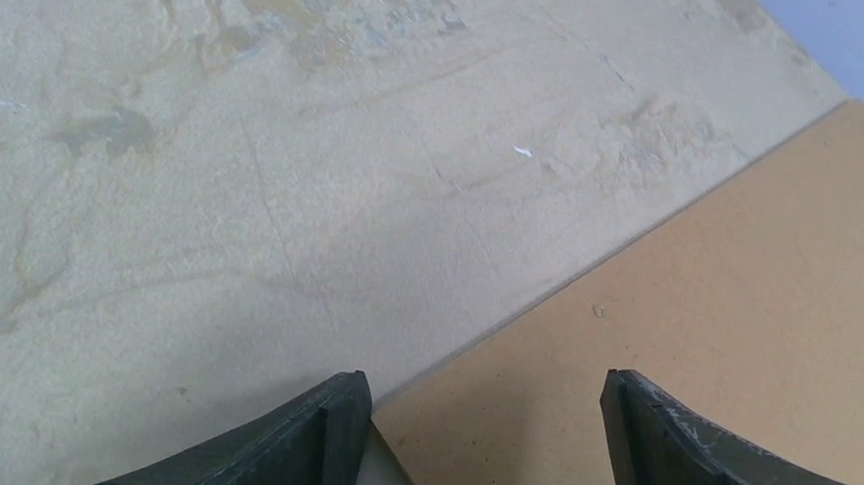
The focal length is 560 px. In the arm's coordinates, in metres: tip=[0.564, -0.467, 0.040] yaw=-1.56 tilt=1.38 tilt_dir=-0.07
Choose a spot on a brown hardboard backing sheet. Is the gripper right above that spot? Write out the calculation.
Brown hardboard backing sheet: pixel (813, 307)
Where the gripper would land: (462, 405)
Offset right in the image: about 0.170 m
Offset up in the image: about 0.072 m
Image right, in the arm's axes = (cos(yaw), sin(yaw)) = (cos(-1.56), sin(-1.56)) = (0.011, -1.000)
Image up, in the arm's axes = (-sin(yaw), cos(yaw)) = (1.000, 0.011)
Move = offset right * image right + offset up * image up = 0.170 * (0.011, -1.000) + 0.072 * (1.000, 0.011) = (0.074, -0.169) m
Goal = tip + move = (0.564, -0.467) + (0.074, -0.169) = (0.638, -0.636) m
Length of the move = sqrt(0.074^2 + (-0.169)^2) = 0.184 m
Lined up (within 0.02 m)? 0.184 >= 0.02, so no
